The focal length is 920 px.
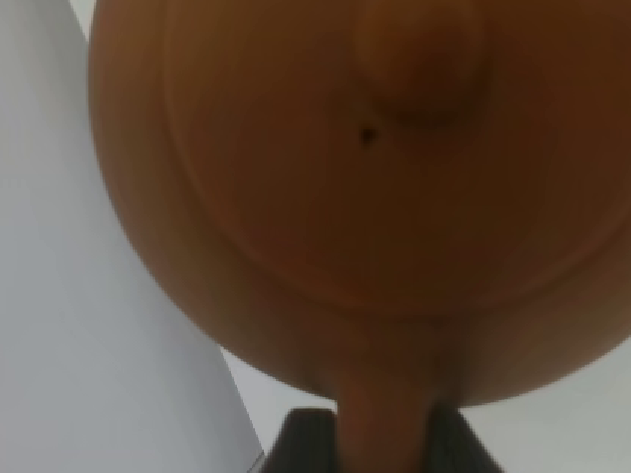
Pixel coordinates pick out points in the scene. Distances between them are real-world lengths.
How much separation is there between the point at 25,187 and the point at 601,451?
0.20 metres

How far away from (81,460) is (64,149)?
118 millimetres

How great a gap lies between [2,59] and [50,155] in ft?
0.11

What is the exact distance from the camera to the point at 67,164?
0.31 metres

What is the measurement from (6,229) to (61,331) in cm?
4.2

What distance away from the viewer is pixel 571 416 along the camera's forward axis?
0.869 ft

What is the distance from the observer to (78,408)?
1.128 feet

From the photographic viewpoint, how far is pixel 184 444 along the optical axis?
355 mm

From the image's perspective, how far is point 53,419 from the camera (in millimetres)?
344

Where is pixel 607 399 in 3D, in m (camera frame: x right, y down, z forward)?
(0.082, 0.046, 0.259)

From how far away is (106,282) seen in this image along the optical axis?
330mm

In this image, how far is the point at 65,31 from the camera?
0.965ft

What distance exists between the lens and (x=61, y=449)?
34.8cm

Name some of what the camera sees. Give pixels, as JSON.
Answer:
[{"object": "brown teapot", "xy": [425, 111]}]

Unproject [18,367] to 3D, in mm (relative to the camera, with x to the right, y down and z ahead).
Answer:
(-105, 46, 335)
